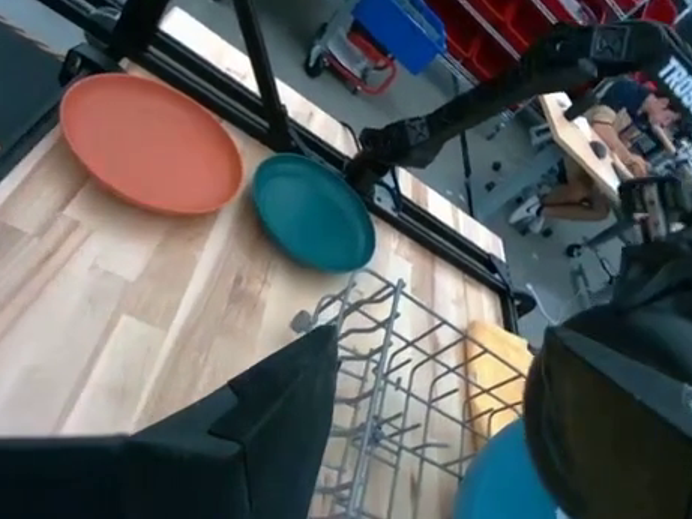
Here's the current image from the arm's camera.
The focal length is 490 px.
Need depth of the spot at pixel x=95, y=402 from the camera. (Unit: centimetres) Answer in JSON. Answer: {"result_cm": 41.4}
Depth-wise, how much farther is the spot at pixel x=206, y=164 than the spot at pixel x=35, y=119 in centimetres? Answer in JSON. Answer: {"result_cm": 9.4}
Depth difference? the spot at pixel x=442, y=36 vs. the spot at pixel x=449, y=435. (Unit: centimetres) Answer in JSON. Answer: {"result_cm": 195.8}
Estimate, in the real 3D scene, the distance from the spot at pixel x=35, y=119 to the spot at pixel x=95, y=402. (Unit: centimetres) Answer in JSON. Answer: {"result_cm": 30.2}
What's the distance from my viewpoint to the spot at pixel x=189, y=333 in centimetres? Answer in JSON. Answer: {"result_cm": 49.6}
